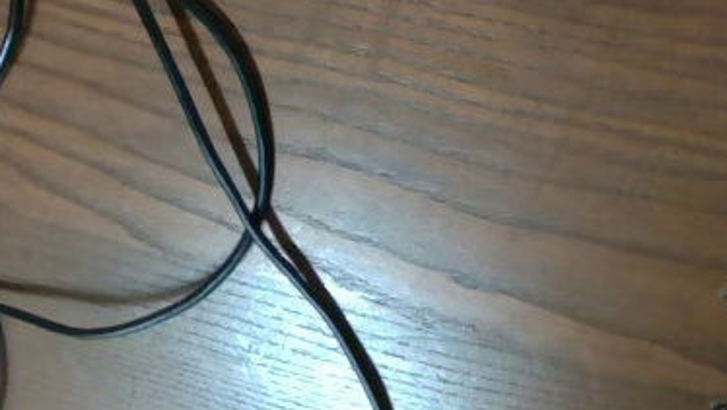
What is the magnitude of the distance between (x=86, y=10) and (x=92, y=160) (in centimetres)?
5.5

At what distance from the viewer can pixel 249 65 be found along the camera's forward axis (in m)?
0.219

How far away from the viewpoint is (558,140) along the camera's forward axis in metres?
0.203

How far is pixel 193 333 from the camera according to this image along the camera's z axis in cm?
25.5

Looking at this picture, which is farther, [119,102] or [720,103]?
[119,102]

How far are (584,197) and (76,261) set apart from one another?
7.85 inches

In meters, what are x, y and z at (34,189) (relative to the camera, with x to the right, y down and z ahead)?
(-0.133, -0.006, 0.254)

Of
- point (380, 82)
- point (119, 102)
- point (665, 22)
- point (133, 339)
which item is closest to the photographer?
point (665, 22)

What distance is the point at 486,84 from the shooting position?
20.3 centimetres

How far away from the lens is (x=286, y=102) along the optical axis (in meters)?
0.220

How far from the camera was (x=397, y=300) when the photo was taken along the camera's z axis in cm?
23.1

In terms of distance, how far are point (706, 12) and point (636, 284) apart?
8.6cm

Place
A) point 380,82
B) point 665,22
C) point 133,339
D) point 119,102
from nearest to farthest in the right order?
1. point 665,22
2. point 380,82
3. point 119,102
4. point 133,339

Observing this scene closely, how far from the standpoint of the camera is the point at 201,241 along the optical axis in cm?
24.3

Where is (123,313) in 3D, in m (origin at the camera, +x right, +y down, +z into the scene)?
(-0.101, 0.046, 0.261)

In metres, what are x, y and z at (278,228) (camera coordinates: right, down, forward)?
(-0.031, 0.009, 0.234)

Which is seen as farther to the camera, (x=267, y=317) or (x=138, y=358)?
(x=138, y=358)

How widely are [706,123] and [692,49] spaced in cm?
2.2

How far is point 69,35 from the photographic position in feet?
0.761

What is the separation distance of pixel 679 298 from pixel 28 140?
24.7cm

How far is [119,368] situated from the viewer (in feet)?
0.884

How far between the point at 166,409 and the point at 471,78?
0.619 feet
